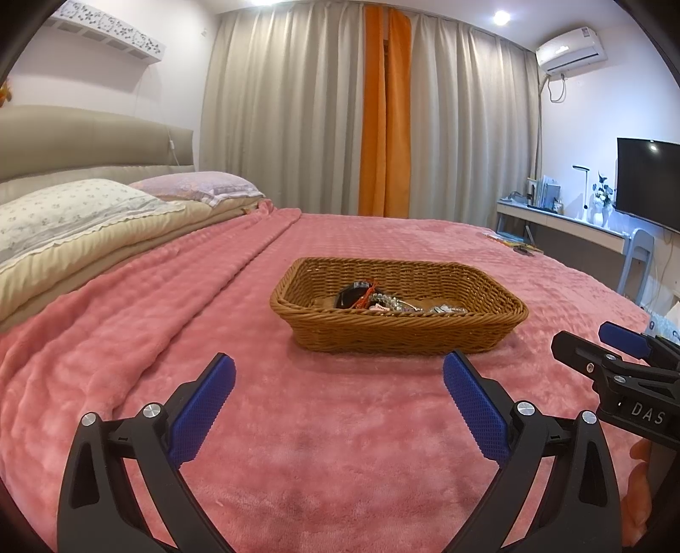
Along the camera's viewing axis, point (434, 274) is 15.6 inches out.
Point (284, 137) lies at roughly 71.7 inches from the camera.
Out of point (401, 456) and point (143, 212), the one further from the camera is point (143, 212).
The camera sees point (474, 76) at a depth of 62.6 inches.
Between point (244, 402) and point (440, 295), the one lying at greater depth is point (440, 295).
